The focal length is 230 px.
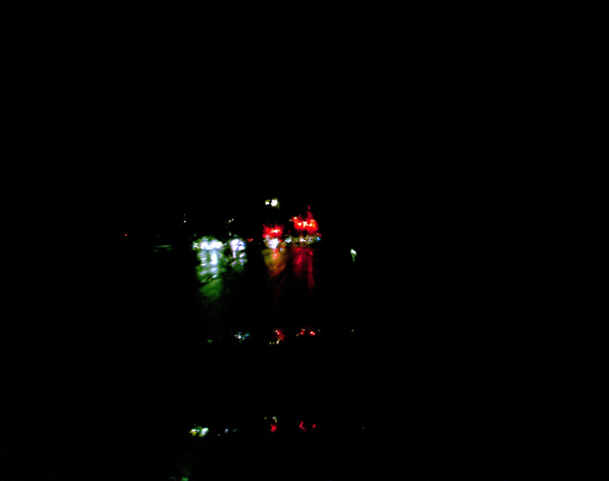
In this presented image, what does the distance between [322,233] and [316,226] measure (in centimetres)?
300

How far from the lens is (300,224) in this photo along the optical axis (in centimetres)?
6902

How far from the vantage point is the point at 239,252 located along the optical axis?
2867 cm

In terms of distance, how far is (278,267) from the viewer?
510 inches

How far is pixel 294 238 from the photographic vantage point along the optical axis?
3105 inches

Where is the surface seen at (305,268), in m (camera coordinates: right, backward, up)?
(-0.19, -12.60, -1.61)

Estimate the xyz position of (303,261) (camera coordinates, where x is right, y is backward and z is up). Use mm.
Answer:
(-354, -16413, -1600)

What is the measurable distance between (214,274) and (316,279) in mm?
4698

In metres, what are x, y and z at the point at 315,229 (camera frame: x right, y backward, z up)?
(2.04, -69.38, 2.97)

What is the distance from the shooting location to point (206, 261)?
52.7 ft

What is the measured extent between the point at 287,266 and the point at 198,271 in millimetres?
4660

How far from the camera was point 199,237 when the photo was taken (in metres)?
51.4

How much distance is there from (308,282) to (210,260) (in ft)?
36.8

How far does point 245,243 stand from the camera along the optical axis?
94.7 ft

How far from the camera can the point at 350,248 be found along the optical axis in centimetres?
1418

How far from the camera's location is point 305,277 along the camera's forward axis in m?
9.34
